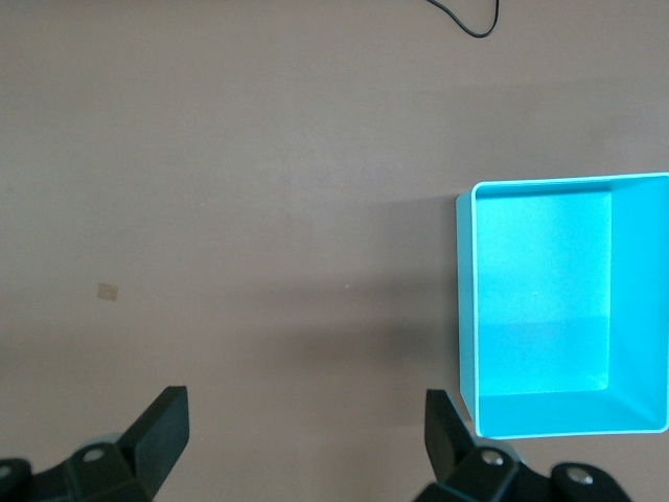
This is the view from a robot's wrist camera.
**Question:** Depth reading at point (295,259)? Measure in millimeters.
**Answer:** The depth is 586 millimeters.

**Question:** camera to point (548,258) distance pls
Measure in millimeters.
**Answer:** Approximately 579 millimeters.

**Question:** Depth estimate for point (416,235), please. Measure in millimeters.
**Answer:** Depth: 581 millimeters.

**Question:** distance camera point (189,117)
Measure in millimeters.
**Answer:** I'd estimate 570 millimeters.

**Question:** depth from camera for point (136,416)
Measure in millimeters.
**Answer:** Somewhere near 609 millimeters.

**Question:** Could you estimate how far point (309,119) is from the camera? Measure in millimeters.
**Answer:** Maybe 569 millimeters.

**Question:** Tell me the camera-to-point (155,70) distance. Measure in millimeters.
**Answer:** Somewhere near 565 millimeters.

